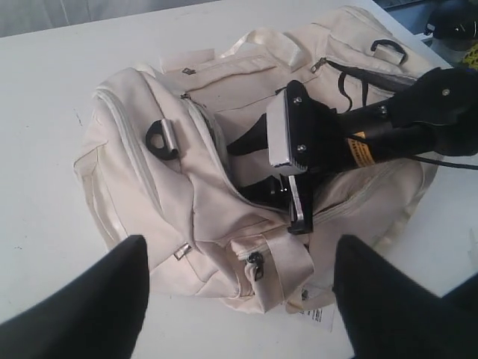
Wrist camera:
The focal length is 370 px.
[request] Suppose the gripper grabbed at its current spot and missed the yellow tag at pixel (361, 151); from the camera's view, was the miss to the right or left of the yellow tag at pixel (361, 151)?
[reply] left
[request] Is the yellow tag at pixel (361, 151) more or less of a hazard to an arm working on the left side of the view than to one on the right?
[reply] less
